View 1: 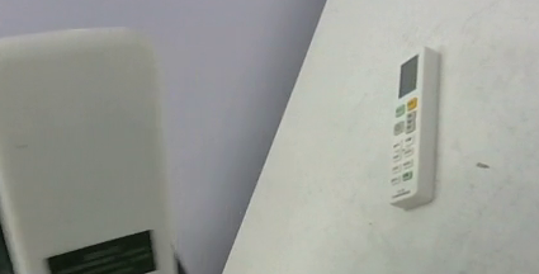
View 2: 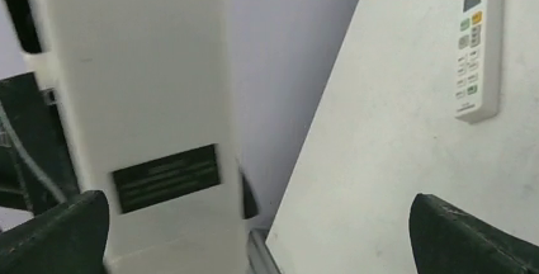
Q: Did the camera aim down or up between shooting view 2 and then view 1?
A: up
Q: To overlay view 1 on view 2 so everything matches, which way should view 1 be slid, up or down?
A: up
